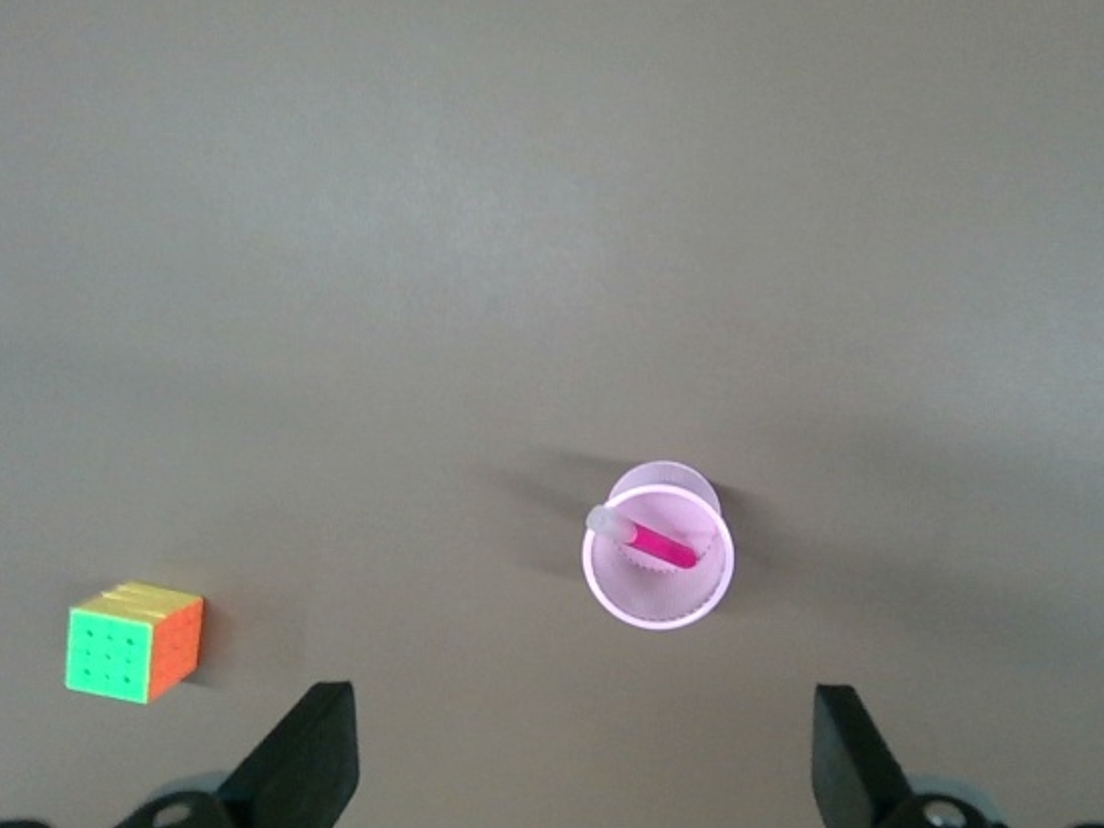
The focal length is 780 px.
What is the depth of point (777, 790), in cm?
58.6
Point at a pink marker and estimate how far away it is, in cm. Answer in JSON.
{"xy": [604, 521], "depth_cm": 44.9}
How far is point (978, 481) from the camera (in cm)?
54.4
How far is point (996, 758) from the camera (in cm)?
57.3
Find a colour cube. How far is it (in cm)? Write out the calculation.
Pixel: (135, 636)
Edges: (128, 699), (139, 583)
Span in the image = √((139 − 128)² + (699 − 583)²) = 117 px
True span ≈ 8.4 cm
Depth = focal length × true span / span in the image = 780 × 8.4 / 117 = 56.0 cm
